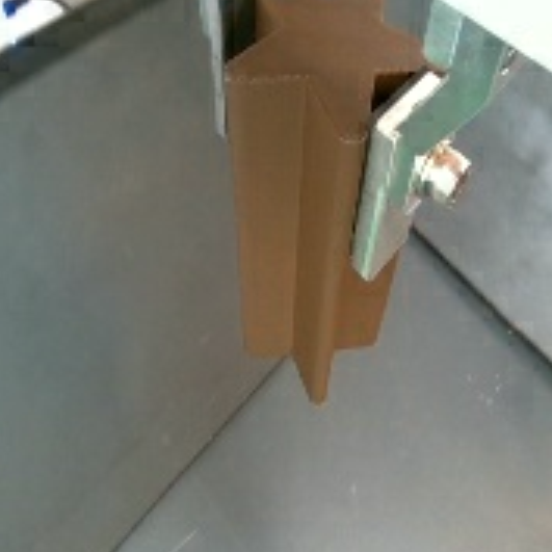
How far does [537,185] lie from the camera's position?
39.6 cm

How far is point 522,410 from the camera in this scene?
15.11 inches

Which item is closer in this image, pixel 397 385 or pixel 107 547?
pixel 107 547

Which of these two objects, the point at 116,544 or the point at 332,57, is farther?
the point at 116,544

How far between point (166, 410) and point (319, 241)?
0.223m

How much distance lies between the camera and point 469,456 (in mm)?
364

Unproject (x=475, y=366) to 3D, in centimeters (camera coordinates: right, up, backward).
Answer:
(16.3, -5.5, -39.7)

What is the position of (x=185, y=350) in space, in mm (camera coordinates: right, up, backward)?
(-61, -38, -329)

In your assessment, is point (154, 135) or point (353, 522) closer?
point (154, 135)

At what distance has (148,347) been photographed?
1.031 feet

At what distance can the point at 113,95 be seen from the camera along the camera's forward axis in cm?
28.9

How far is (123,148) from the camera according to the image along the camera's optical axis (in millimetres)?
294

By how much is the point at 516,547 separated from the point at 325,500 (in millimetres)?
135

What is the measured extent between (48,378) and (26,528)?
66 millimetres

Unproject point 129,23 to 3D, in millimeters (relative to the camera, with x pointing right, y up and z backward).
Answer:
(-88, 113, -290)

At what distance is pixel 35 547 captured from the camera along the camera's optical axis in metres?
0.284

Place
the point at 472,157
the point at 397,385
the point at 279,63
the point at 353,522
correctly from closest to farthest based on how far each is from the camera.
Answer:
1. the point at 279,63
2. the point at 353,522
3. the point at 397,385
4. the point at 472,157

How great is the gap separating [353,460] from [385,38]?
0.894 ft

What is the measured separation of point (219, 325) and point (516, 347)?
24.9 cm

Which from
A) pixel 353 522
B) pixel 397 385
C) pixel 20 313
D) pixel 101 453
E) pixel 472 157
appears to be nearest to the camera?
pixel 20 313

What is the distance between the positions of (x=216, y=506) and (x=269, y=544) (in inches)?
1.60

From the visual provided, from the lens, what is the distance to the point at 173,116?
311 millimetres

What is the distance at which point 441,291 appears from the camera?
425mm
